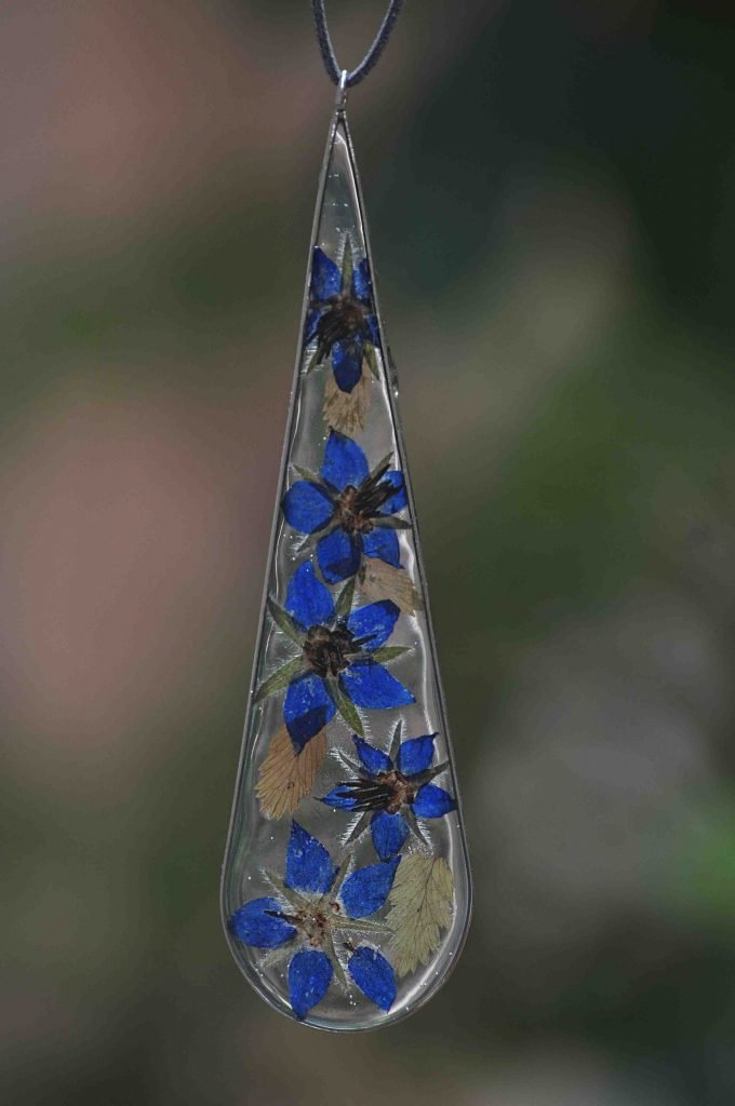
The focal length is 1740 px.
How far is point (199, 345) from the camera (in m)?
0.218
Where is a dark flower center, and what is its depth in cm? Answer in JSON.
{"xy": [381, 792], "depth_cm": 17.9}
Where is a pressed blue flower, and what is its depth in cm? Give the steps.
Pixel: (320, 924)
Edge pixels: (291, 824), (386, 1010)
Size in pixels = sqrt((386 - 291)**2 + (1010 - 824)**2) = 209 px
Real size ~ 2.2 cm
Depth = focal length * real size / size in pixels = 1740 * 2.2 / 209 = 18.3 cm
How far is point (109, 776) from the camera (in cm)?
22.3
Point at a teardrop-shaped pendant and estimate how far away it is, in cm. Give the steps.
Pixel: (342, 688)
Edge pixels: (342, 104), (349, 1026)
Size in pixels = sqrt((349 - 342)**2 + (1026 - 104)**2) = 922 px
Real size ~ 9.5 cm
Depth = focal length * real size / size in pixels = 1740 * 9.5 / 922 = 17.9 cm
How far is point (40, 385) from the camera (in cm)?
21.9
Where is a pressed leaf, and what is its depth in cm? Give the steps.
Pixel: (418, 909)
Edge pixels: (406, 974), (428, 857)
Size in pixels = sqrt((428 - 406)**2 + (974 - 857)**2) = 119 px
Real size ~ 1.2 cm
Depth = focal length * real size / size in pixels = 1740 * 1.2 / 119 = 17.5 cm
